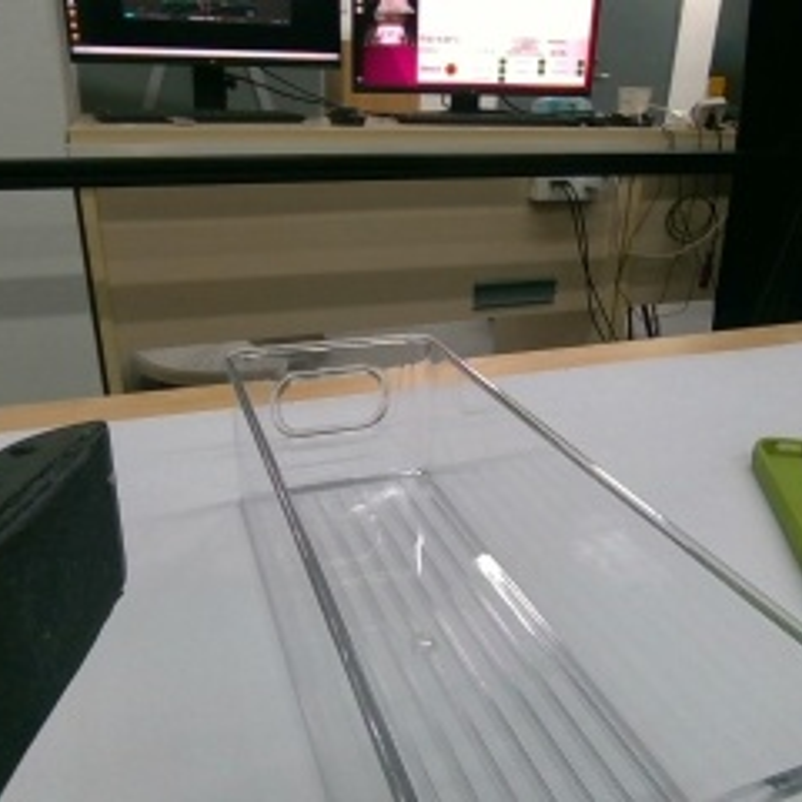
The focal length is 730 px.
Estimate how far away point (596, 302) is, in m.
1.732
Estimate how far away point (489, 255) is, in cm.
163.2
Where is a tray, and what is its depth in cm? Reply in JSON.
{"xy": [536, 653], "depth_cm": 25.3}
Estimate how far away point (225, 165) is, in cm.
107.0
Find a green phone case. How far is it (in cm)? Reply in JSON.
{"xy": [790, 459], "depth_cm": 38.8}
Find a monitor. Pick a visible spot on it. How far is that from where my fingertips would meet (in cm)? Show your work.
Where the fingertips would meet: pixel (455, 447), depth ≈ 11.4 cm
Monitor: pixel (462, 48), depth ≈ 177.5 cm
Forward = object depth - fingertip depth = 177.5 - 11.4 = 166.1 cm
Right of the fingertips ≈ 16.1 cm
Down from the fingertips ≈ -87.1 cm
Total distance = √(forward² + right² + down²) = √(166.1² + 16.1² + (-87.1)²) = 188.2 cm
